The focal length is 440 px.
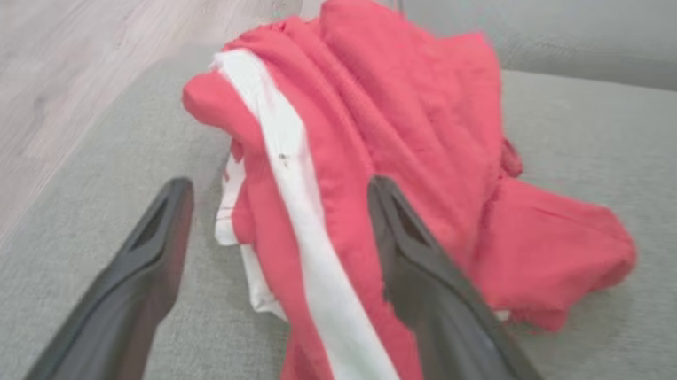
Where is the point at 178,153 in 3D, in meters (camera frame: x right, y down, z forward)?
(-0.112, -0.025, 0.294)

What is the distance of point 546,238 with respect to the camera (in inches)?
8.31

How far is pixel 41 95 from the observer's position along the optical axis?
87.0 cm

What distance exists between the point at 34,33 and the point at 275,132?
1.20 meters

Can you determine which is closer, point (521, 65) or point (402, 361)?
point (402, 361)

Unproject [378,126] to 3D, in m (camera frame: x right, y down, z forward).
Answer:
(0.018, -0.029, 0.196)

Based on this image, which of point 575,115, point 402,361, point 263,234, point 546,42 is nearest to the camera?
point 402,361

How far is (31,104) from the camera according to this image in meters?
0.85

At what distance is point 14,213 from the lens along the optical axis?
67.7 centimetres

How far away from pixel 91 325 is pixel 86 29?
1.26 metres

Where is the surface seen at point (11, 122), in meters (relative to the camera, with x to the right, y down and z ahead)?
(-0.676, -0.138, 0.805)

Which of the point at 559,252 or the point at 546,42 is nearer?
the point at 559,252

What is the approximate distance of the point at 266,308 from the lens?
0.21 meters

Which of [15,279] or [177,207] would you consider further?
[15,279]

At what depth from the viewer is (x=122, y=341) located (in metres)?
0.06

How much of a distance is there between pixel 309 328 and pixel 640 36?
58.6 centimetres

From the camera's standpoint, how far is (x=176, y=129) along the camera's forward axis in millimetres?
312

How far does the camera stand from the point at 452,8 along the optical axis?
685mm

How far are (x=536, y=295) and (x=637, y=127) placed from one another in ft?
0.78

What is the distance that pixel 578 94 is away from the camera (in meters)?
0.39

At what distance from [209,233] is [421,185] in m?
0.13

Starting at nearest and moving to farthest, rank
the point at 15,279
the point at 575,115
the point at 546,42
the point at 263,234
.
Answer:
1. the point at 263,234
2. the point at 15,279
3. the point at 575,115
4. the point at 546,42

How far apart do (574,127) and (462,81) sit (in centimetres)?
14.8
